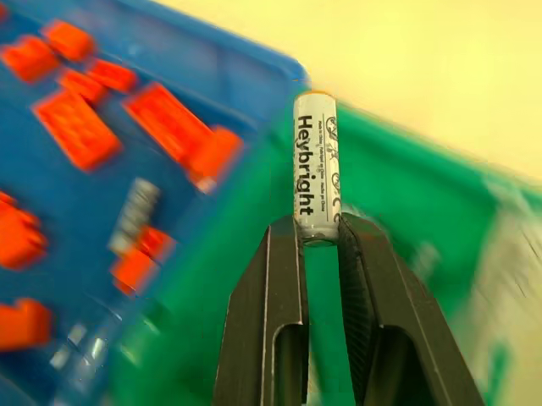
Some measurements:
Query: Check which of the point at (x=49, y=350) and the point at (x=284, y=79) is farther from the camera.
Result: the point at (x=284, y=79)
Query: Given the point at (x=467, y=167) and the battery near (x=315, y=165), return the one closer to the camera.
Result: the battery near (x=315, y=165)
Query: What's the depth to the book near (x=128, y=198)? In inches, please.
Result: no book in this image
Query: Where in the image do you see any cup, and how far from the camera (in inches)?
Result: can't see any cup
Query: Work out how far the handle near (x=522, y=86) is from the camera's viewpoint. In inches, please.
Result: not in frame
